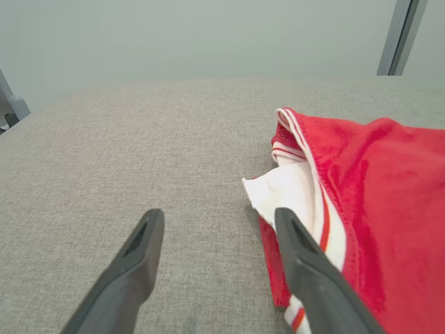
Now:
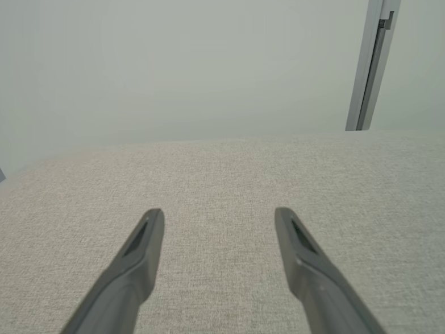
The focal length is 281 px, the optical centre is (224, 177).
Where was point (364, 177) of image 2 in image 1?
[397, 101]
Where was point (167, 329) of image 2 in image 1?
[208, 207]
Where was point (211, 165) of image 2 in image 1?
[242, 89]
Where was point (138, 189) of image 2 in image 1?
[172, 107]
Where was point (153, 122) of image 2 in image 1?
[178, 62]
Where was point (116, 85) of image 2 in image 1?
[143, 21]
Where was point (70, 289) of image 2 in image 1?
[116, 179]
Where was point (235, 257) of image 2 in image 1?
[269, 158]
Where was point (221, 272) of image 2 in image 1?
[256, 168]
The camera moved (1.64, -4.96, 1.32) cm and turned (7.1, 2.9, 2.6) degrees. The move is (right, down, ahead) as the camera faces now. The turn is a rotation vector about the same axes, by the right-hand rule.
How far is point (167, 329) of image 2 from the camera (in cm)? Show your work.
Match in image 1: (208, 207)
Lens distortion: small
With the camera's turn undone = (208, 207) rotated by (-7.1, -2.9, -2.6) degrees = (195, 244)
Disparity in y = 244 - 329 = -85 px
Pixels from centre = 244 - 177 = 67 px
Depth = (focal length * move down - pixels from centre * move ahead) / disparity = (281 * (-4.96) - 67 * 1.32) / (-85) = (-1393.76 - 88.44) / (-85) = -1482.2 / (-85) = 17.4 cm
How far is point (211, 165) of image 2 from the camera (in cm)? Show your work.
Match in image 1: (242, 89)
Lens distortion: small
With the camera's turn undone = (242, 89) rotated by (-7.1, -2.9, -2.6) degrees = (224, 126)
Disparity in y = 126 - 165 = -39 px
Pixels from centre = 126 - 177 = -51 px
Depth = (focal length * move down - pixels from centre * move ahead) / disparity = (281 * (-4.96) - (-51) * 1.32) / (-39) = (-1393.76 - (-67.32)) / (-39) = -1326.44 / (-39) = 34.0 cm
